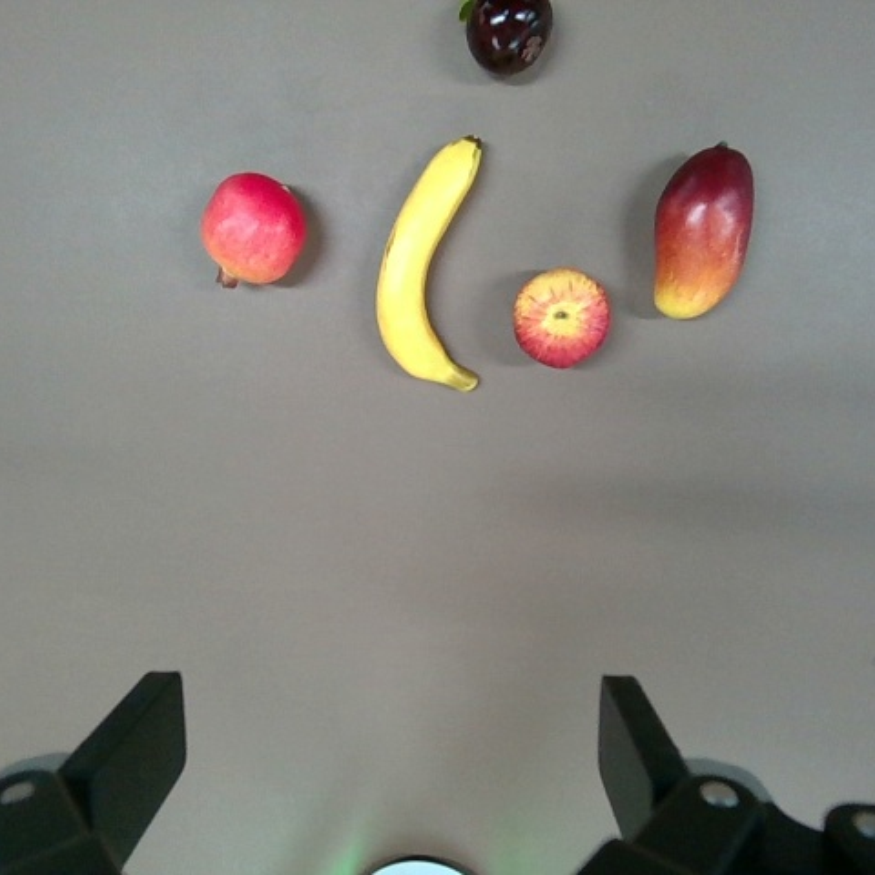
What lateral offset do the fingertips have to make up to be aligned with the banana at (427, 210)? 0.3 cm right, more or less.
How far ahead of your fingertips is the oblong red-yellow mango-like fruit at (704, 223), counting only the way the gripper faces? I'd say 34.5 cm.
Is the apple at (562, 314) right of the gripper or left of it? The apple at (562, 314)? right.
Which direction along the image's vertical axis must the gripper shift to point at the banana at (427, 210)? Up.
left or right of the gripper, the oblong red-yellow mango-like fruit at (704, 223)? Going by the photo, right.
Give me the depth of the banana at (427, 210). Its depth is about 52.5 cm.
How far is the apple at (562, 314) from the tool's pointing line, up or down, in the wrist camera image? Offset is 12.5 cm up.
